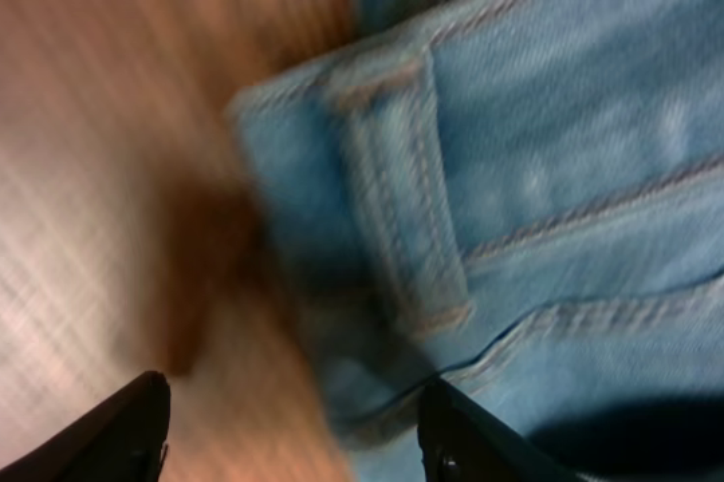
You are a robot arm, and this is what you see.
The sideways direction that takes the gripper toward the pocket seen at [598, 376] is right.
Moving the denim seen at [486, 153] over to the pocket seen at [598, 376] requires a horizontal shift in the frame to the right.
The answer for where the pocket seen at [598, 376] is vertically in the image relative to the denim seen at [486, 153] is down.
